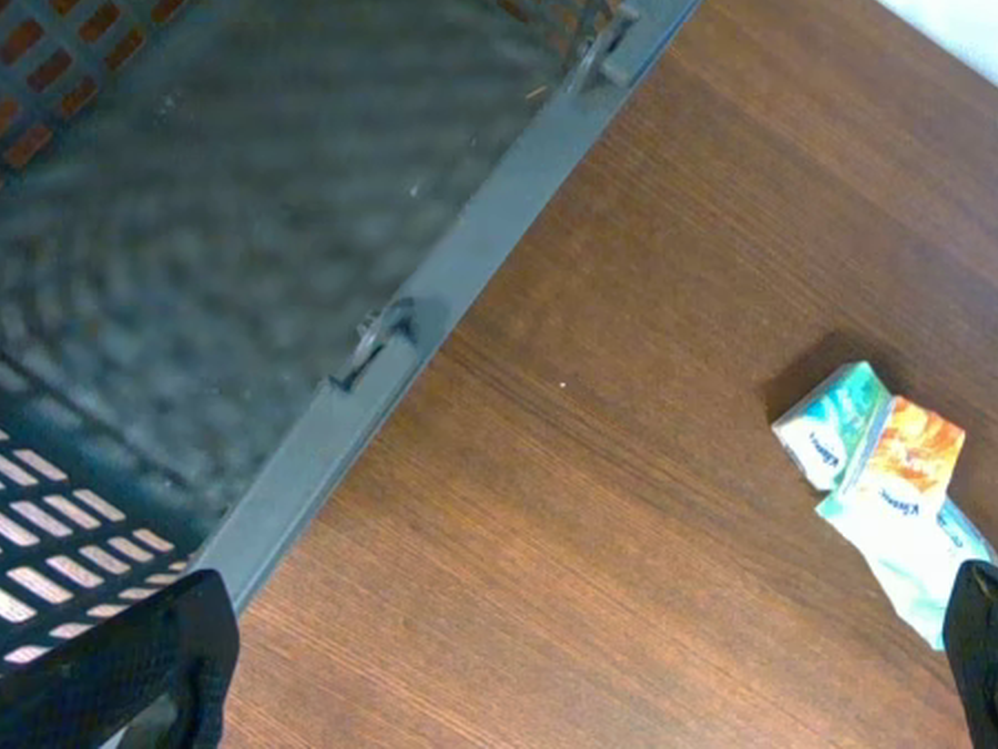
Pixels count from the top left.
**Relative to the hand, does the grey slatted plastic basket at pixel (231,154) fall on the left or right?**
Left

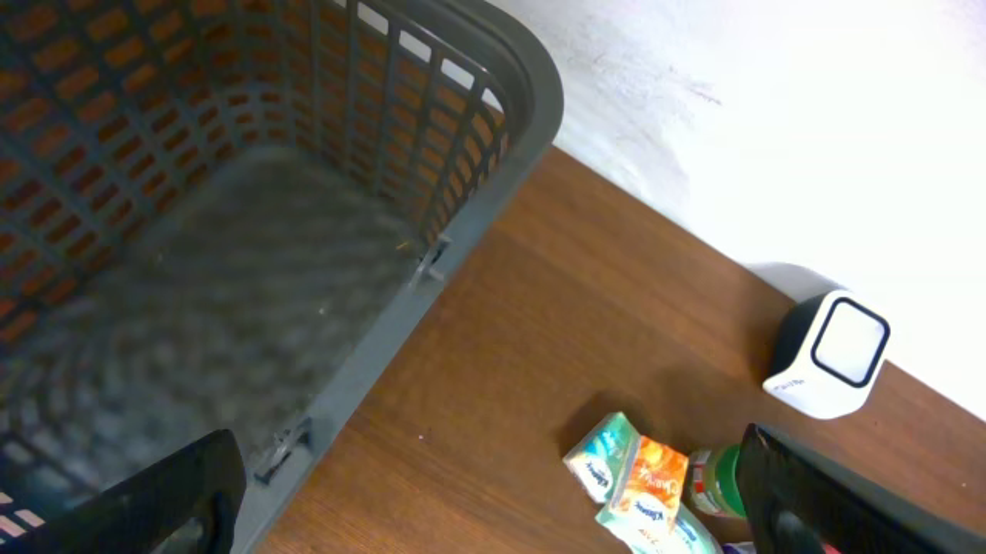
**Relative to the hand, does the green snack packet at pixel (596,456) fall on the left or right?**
Right

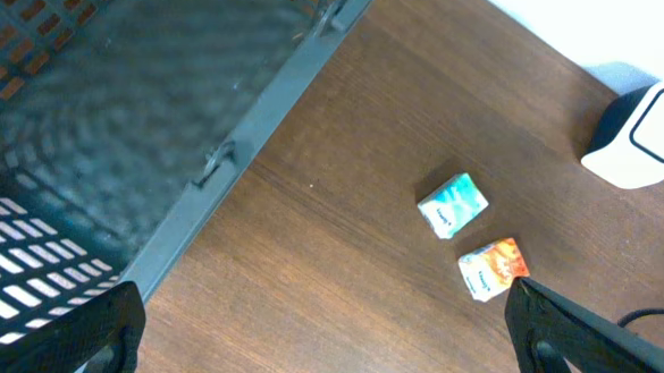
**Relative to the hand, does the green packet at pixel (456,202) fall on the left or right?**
Right

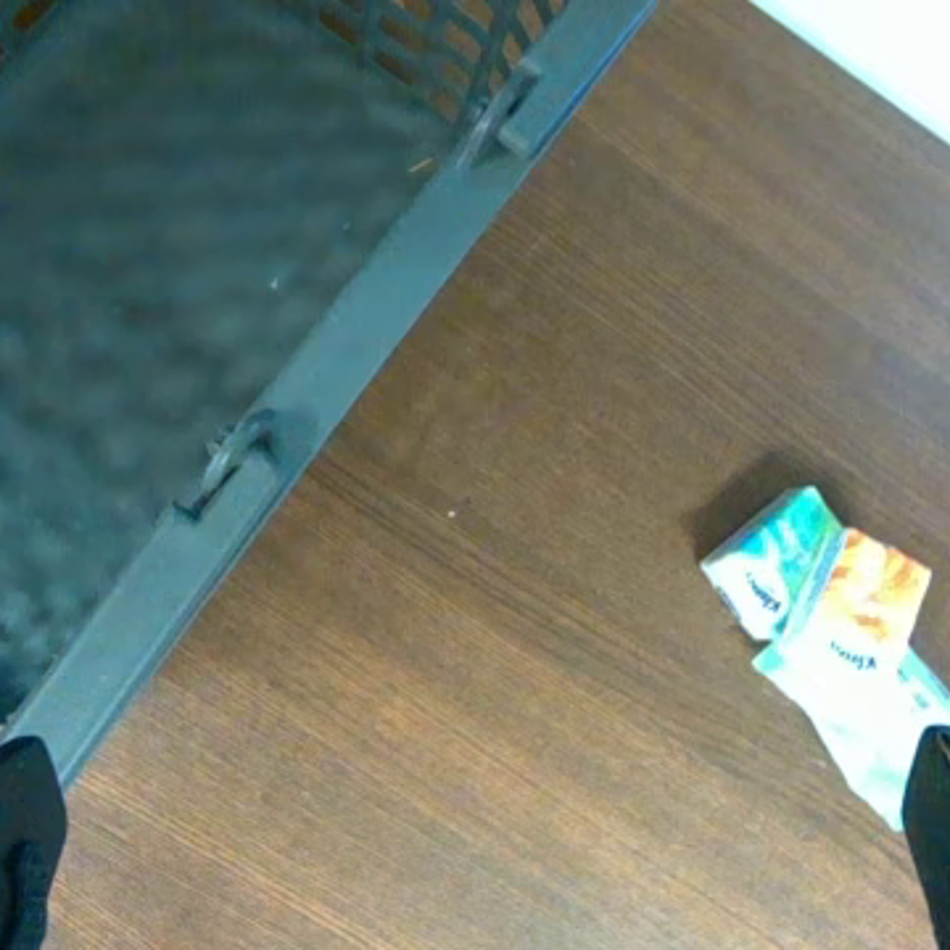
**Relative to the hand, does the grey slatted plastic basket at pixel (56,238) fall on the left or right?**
Left

